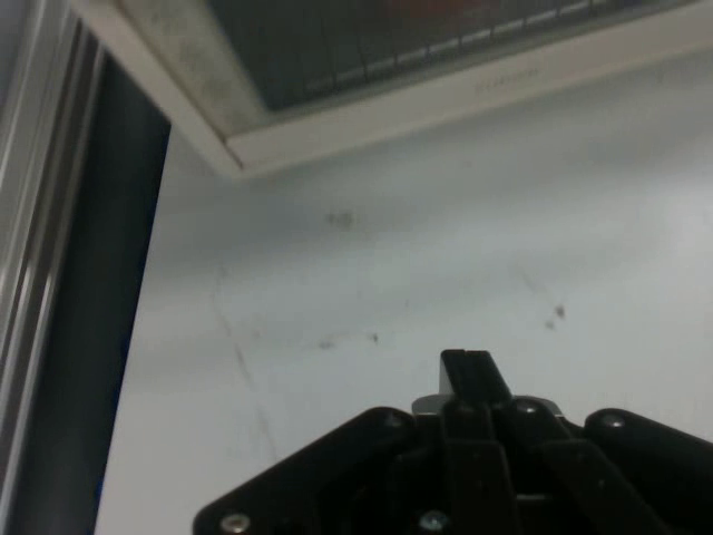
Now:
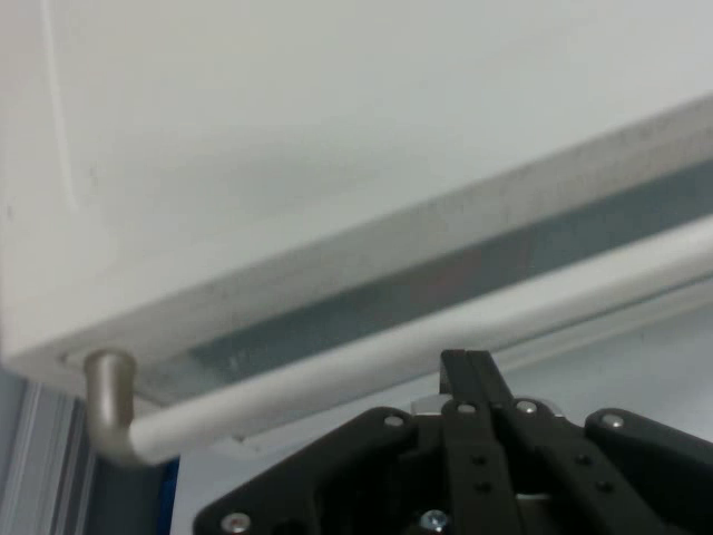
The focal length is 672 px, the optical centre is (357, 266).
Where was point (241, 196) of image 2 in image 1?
out of view
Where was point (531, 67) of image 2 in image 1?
out of view
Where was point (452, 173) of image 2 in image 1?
out of view
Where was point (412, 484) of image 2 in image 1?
moved
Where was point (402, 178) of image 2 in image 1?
out of view
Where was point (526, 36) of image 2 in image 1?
out of view
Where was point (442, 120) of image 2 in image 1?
out of view
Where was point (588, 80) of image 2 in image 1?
out of view
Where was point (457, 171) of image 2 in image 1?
out of view
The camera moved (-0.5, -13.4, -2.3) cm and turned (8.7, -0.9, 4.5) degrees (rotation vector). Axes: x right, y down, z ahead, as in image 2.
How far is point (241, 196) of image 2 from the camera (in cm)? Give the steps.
Match in image 1: out of view, so can't triangulate
Estimated depth: about 29.6 cm
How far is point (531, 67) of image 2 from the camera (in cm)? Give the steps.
Match in image 1: out of view, so can't triangulate
Estimated depth: about 28.6 cm
